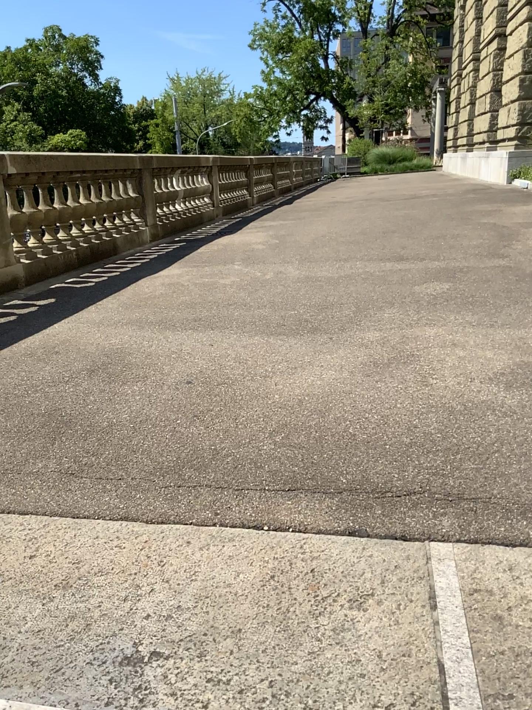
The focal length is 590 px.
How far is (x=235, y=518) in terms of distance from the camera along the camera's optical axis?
1588 millimetres

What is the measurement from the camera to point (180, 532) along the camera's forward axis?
154 cm

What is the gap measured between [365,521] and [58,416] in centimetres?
136

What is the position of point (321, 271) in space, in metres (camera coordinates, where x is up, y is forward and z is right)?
(0.63, 4.93, 0.47)

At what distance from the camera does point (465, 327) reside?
3.18m

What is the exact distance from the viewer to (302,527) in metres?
1.54

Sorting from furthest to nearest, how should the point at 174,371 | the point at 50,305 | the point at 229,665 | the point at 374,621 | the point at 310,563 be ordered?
1. the point at 50,305
2. the point at 174,371
3. the point at 310,563
4. the point at 374,621
5. the point at 229,665

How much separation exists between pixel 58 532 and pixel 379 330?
7.01 ft

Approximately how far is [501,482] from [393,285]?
8.96ft

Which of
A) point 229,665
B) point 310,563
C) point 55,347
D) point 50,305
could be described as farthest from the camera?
point 50,305

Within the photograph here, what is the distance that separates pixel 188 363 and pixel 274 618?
1.77 meters

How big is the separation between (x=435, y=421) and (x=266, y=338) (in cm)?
129

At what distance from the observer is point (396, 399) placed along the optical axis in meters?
2.33

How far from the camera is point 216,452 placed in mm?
1984

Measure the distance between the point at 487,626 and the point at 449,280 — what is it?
3402 millimetres

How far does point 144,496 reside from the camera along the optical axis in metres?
1.72

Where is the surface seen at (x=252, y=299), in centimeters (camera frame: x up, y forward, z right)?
(33, 413, -9)

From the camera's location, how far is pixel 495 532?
146 centimetres

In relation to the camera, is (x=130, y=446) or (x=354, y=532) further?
(x=130, y=446)

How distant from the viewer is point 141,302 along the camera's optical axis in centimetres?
427

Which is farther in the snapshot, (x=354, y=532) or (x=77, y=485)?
(x=77, y=485)

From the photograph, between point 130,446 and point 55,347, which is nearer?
point 130,446

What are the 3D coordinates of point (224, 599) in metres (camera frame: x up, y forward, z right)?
(-0.56, 1.30, -0.09)
